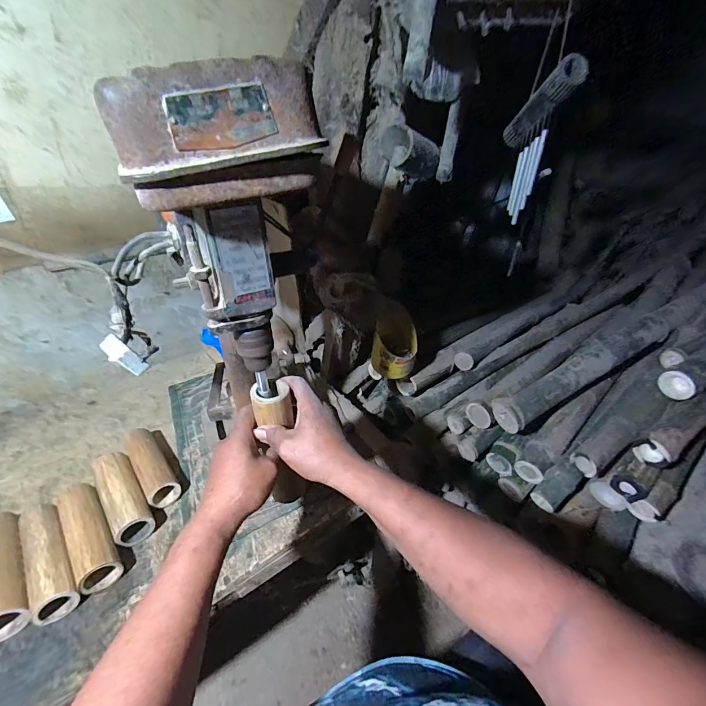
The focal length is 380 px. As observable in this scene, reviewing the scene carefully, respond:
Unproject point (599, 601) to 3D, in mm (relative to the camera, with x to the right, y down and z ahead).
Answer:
(192, 193, 291)

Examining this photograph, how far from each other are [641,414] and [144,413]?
3.325 ft

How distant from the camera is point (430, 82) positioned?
0.659 metres

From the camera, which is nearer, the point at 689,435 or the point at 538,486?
the point at 689,435

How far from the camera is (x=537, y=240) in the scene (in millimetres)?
2127

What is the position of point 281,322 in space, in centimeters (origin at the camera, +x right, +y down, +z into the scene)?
(-19.9, -8.6, 106.1)

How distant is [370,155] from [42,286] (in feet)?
2.544

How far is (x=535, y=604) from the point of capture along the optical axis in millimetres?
310

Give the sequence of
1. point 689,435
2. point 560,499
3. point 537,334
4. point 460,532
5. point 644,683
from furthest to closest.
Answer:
point 537,334
point 560,499
point 689,435
point 460,532
point 644,683

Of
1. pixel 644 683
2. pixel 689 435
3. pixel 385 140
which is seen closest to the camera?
pixel 644 683

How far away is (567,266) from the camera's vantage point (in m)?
1.949

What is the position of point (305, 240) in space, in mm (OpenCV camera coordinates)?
(-111, -264, 885)

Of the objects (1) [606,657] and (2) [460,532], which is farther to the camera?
(2) [460,532]

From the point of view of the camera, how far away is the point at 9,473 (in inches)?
28.78

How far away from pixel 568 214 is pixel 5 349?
7.551 ft

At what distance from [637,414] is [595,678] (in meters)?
0.553

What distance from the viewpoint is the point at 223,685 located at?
867 mm

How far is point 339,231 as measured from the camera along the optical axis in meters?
0.867

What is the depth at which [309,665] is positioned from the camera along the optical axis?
90.6cm

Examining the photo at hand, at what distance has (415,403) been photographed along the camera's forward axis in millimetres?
886

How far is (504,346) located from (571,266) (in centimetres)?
124.0

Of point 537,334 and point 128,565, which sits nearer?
point 128,565

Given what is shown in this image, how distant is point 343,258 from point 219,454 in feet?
1.928
